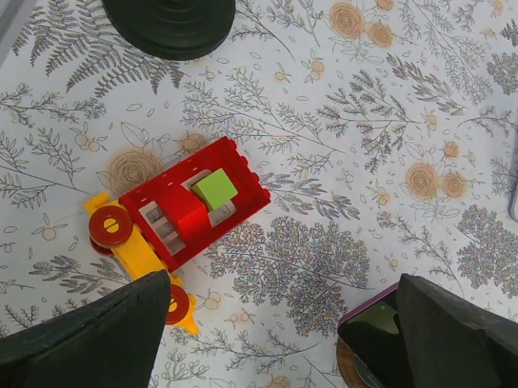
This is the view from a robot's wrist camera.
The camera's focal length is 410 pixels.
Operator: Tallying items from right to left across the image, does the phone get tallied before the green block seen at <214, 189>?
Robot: yes
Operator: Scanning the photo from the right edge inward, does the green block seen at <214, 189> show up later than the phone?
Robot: yes
